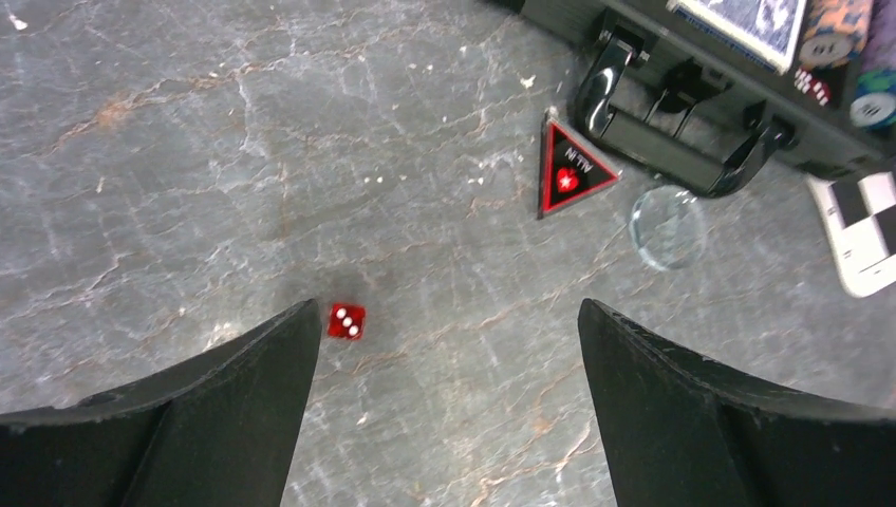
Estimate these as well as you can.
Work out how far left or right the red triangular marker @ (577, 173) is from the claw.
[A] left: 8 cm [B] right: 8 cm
B
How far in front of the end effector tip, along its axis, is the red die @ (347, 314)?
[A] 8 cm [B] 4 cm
B
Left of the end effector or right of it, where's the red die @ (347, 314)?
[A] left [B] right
A
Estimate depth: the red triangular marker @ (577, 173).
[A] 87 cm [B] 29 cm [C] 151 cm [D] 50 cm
B
